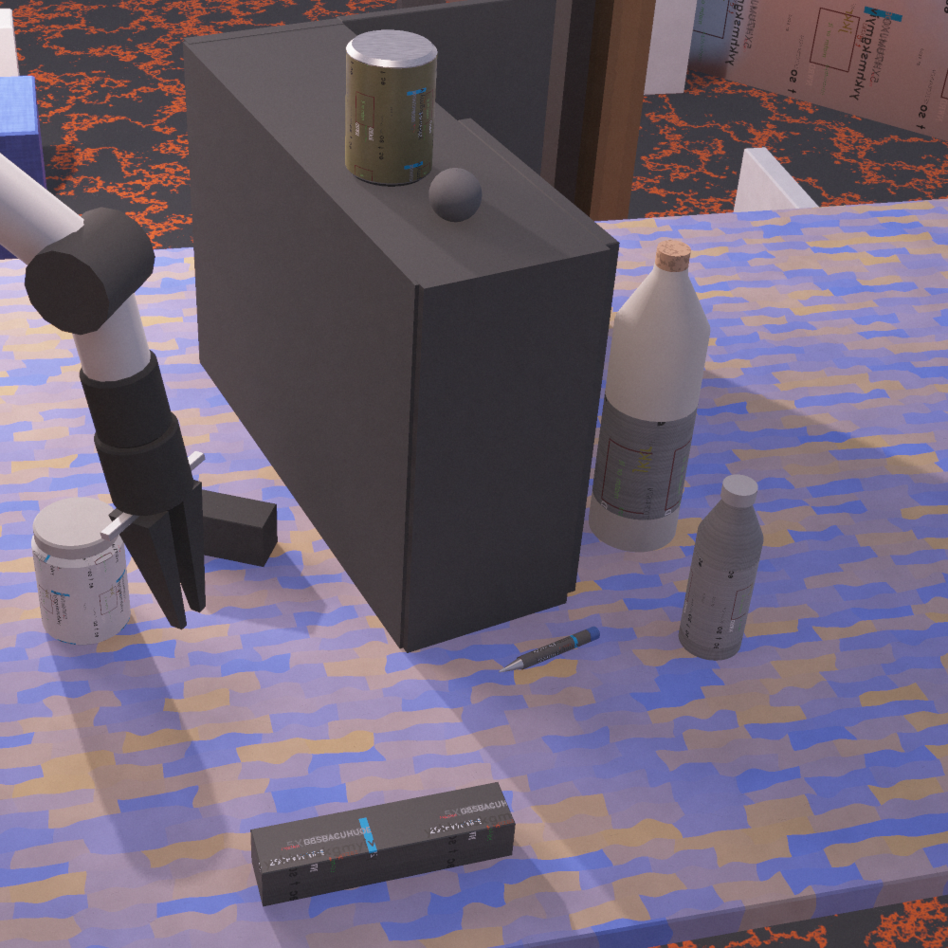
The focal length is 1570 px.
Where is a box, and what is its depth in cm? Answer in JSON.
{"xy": [381, 843], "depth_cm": 118.0}
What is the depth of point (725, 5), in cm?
464.0
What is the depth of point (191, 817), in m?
1.24
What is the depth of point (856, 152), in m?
4.38
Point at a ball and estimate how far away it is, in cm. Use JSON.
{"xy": [455, 194], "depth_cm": 124.3}
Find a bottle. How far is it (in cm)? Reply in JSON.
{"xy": [722, 574], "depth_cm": 136.0}
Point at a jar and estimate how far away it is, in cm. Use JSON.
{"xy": [80, 572], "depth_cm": 133.1}
